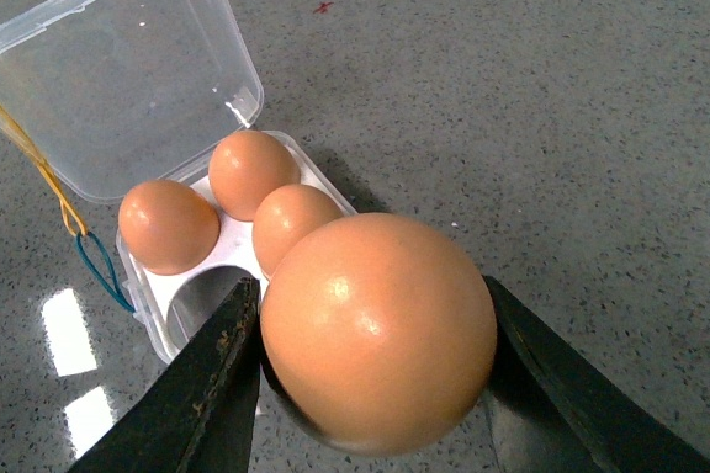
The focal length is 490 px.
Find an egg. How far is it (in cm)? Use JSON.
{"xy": [376, 331], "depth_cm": 7.3}
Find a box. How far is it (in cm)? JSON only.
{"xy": [185, 296], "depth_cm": 22.0}
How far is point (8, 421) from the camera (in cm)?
23.7
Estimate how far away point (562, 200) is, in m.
0.232
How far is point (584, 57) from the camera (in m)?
0.284
